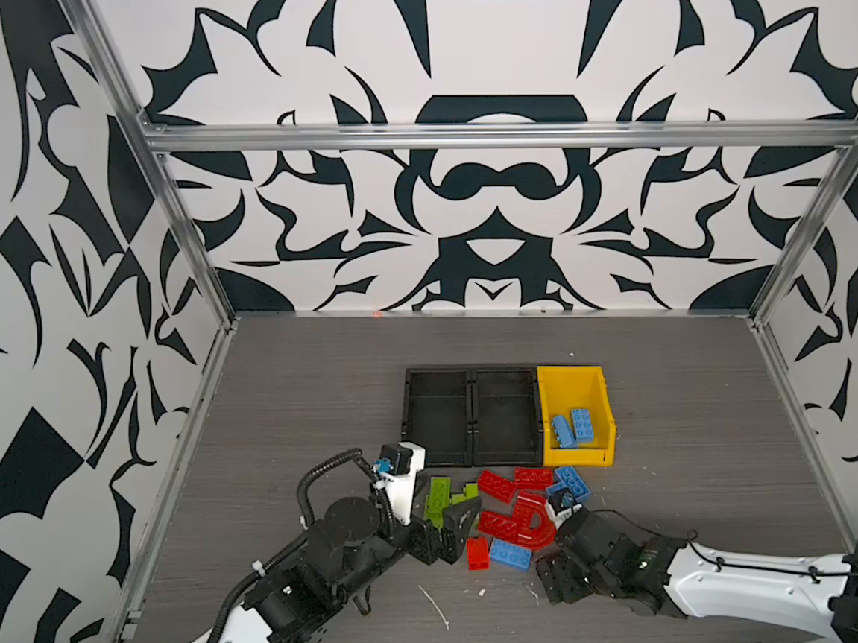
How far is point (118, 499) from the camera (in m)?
0.92
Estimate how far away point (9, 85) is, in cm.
70.3
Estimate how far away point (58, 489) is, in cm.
77.4
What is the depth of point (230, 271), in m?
1.21
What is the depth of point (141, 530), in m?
0.96
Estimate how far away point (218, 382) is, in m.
1.19
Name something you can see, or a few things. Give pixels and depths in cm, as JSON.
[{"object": "red lego brick", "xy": [490, 483], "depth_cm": 95.7}]
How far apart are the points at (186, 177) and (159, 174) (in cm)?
4.7
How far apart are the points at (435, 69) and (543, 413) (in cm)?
58.8
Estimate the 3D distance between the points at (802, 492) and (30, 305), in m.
1.21
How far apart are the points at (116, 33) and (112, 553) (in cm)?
80.0
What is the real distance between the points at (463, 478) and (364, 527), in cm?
39.6
